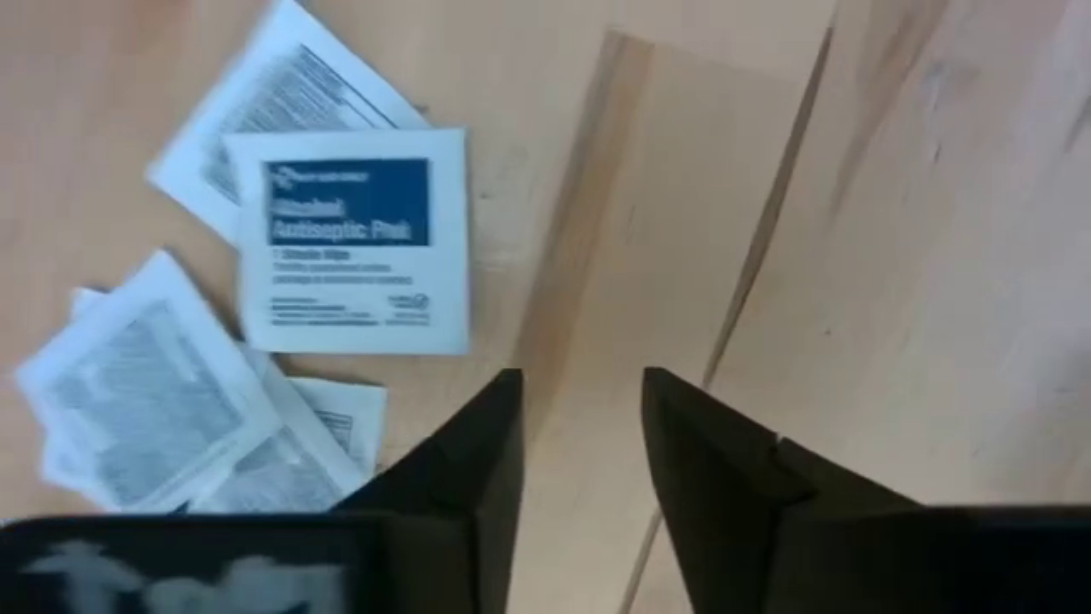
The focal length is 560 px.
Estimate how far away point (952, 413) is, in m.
0.126
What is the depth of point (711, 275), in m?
0.122
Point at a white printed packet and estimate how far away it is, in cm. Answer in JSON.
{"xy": [138, 384], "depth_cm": 12.8}
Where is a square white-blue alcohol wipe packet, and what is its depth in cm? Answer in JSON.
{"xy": [353, 258], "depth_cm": 12.3}
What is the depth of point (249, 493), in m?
0.133
